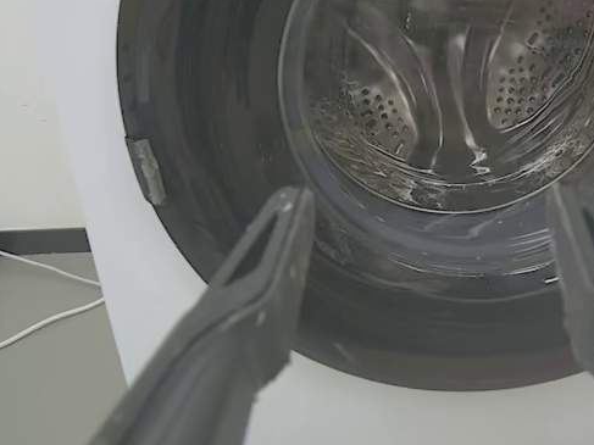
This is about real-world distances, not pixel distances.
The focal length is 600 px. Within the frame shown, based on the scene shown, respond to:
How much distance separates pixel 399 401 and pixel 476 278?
0.506 ft

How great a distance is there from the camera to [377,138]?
1.620 feet

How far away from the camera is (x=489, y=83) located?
0.462 m

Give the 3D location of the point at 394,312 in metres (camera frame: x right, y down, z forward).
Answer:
(0.078, 0.073, 0.491)

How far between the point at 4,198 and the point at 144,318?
78.7cm

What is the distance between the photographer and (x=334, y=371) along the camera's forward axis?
0.560 meters

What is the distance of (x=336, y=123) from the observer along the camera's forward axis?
18.75 inches

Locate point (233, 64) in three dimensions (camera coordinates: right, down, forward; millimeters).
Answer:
(-42, -105, 411)

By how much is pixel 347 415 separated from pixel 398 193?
0.221 metres

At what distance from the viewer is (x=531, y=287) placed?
0.475 meters

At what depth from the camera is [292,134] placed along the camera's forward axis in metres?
0.460

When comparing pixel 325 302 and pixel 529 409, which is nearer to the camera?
pixel 325 302

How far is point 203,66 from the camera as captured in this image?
0.406 meters

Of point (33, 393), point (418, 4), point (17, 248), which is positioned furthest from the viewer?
point (17, 248)

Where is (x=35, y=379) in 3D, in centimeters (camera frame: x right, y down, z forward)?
(-36.0, 22.0, 97.6)

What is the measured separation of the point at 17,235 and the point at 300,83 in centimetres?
96.8

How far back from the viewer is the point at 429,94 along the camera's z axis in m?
0.472

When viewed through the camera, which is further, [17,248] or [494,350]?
[17,248]

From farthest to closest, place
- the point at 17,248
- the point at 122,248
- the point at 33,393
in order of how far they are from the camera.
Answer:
the point at 17,248 > the point at 33,393 > the point at 122,248

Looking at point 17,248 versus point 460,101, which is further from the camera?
point 17,248

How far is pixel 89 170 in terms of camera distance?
0.478 m

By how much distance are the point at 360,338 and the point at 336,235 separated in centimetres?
8.6

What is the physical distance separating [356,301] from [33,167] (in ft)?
2.849
